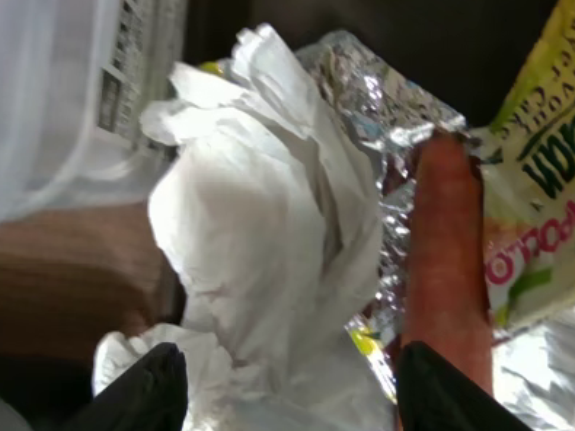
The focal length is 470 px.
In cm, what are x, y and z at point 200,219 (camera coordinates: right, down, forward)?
(-2.0, 0.1, 10.9)

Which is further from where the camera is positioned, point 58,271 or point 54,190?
point 58,271

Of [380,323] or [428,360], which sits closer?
[428,360]

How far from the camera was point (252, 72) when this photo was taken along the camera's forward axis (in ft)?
0.377

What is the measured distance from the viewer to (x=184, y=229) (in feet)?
0.359

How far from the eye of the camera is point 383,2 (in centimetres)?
13.6

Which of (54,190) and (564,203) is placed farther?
(564,203)

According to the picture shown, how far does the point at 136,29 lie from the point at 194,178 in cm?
3.4

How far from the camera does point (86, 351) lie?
0.470 ft

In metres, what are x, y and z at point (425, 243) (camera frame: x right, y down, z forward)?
(0.034, 0.007, 0.118)

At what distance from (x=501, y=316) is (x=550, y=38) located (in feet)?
0.206

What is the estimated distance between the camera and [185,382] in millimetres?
102

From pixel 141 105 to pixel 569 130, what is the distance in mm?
90

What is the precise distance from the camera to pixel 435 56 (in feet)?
0.444

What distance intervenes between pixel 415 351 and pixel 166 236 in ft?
0.196

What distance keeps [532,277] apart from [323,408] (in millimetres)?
63

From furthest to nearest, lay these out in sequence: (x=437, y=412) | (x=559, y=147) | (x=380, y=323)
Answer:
(x=380, y=323), (x=559, y=147), (x=437, y=412)

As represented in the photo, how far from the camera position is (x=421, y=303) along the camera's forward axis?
0.384 ft

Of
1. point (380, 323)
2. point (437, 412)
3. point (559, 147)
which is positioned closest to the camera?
point (437, 412)

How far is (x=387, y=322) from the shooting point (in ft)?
0.425

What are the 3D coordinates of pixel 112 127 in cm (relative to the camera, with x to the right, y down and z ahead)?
(-3.1, -1.6, 8.4)

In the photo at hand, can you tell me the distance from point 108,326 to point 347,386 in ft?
0.238

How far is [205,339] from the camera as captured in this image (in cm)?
11.3
